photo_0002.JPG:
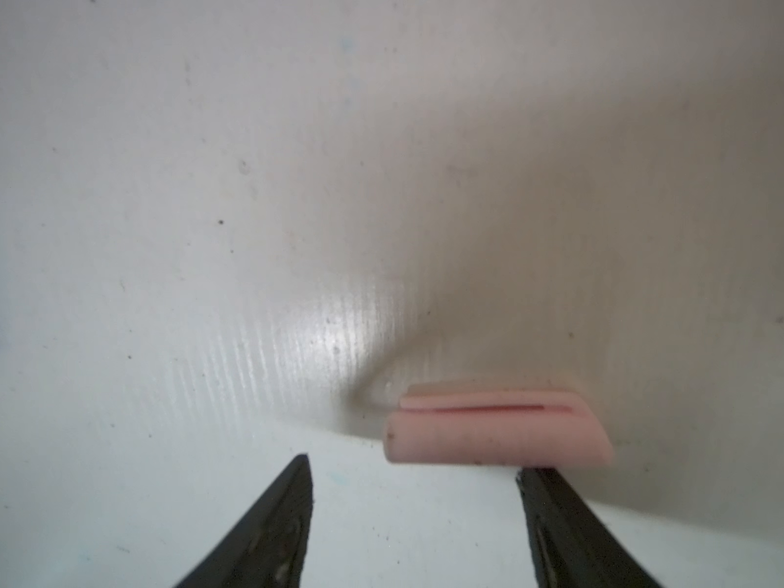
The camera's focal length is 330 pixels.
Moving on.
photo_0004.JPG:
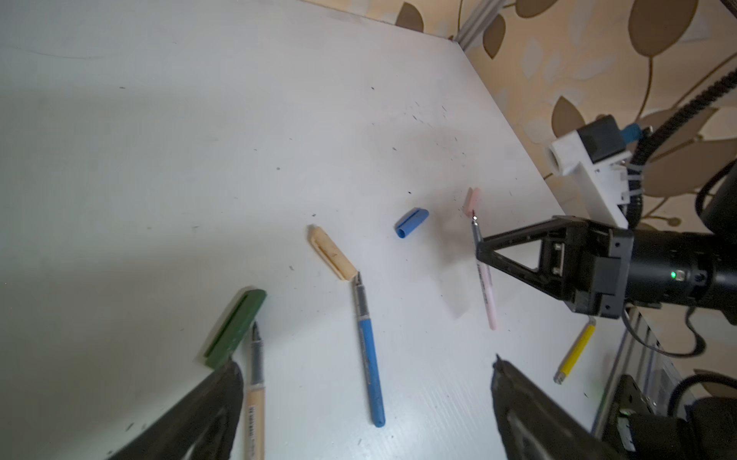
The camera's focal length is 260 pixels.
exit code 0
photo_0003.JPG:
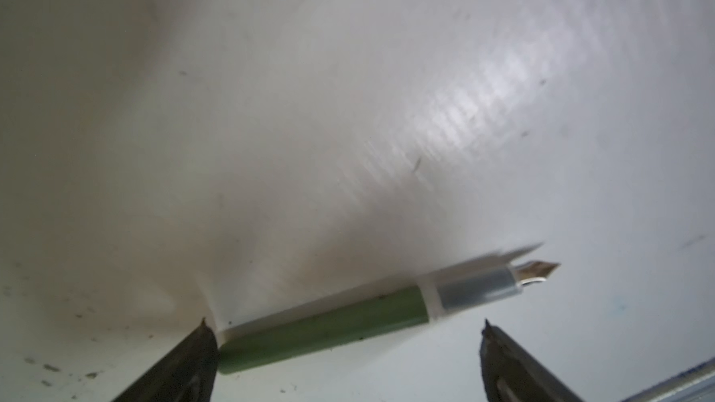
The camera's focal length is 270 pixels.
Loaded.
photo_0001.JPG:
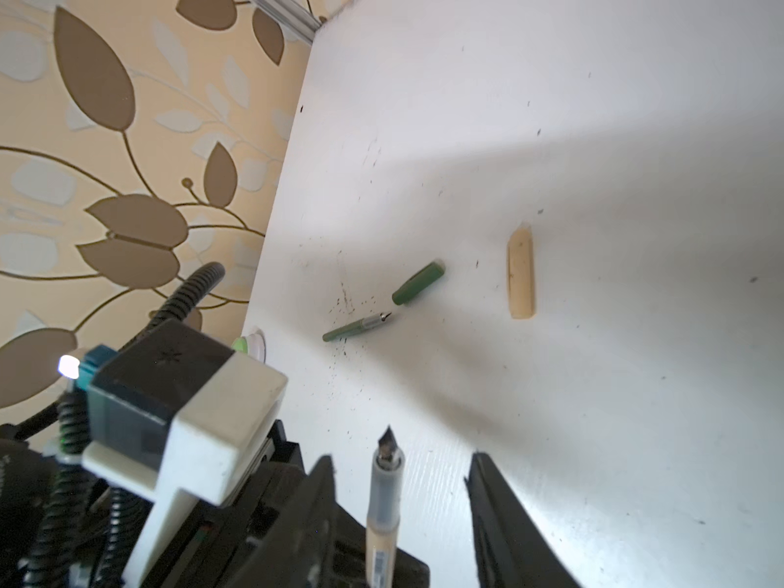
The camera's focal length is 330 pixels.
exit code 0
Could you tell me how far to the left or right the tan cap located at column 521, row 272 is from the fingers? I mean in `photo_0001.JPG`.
Should be 82 mm to the right.

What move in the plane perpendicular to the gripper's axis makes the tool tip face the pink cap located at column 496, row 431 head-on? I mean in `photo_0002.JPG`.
Needs 21 mm to the right and 18 mm up to point at the pink cap located at column 496, row 431.

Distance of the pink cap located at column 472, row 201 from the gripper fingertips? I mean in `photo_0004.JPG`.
Estimated at 365 mm.

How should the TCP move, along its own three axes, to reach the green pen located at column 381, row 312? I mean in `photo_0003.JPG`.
Approximately 12 mm to the right, 7 mm up and 6 mm forward.

